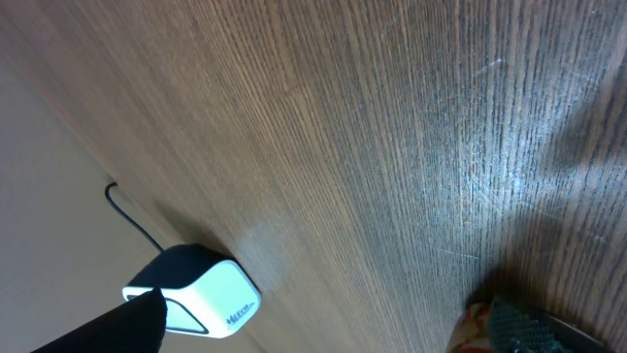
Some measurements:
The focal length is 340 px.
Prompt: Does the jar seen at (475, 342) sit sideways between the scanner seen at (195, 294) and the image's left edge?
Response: No

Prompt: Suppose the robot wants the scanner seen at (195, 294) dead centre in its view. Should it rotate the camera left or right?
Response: Left

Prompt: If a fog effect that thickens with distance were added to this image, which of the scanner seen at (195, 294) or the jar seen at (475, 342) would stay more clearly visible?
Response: The jar

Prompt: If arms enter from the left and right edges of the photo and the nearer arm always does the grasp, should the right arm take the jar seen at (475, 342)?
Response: Yes

